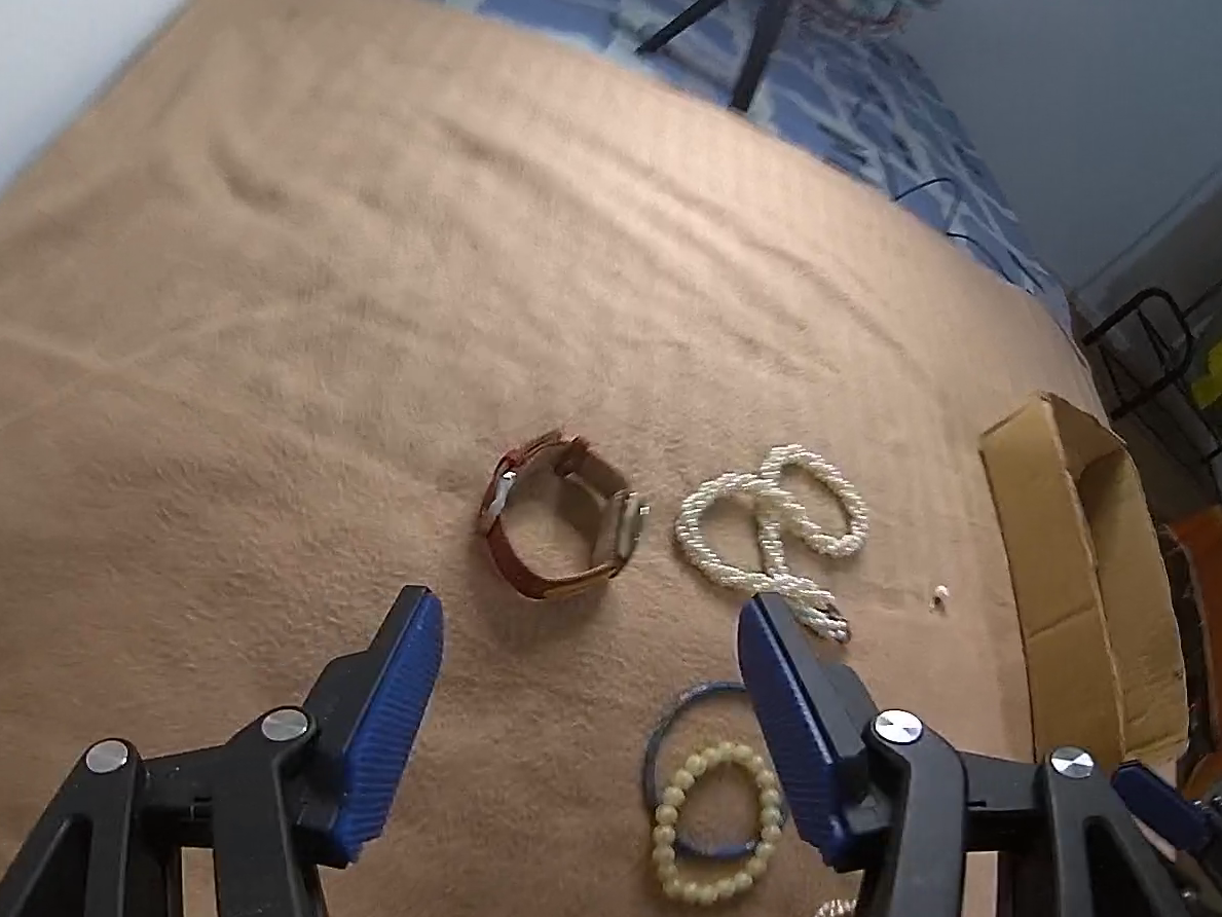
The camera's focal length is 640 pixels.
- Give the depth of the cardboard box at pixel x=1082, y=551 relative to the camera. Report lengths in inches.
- Roughly 11.1 in.
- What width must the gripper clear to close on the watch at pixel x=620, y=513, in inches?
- Close to 2.3 in.
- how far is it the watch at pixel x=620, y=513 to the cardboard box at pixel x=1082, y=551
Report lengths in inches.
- About 11.1 in apart.
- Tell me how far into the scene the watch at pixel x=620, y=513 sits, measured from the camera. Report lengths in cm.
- The camera is 23.1 cm from the watch at pixel x=620, y=513.
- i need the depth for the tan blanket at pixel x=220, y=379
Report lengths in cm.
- 20.9 cm, roughly.
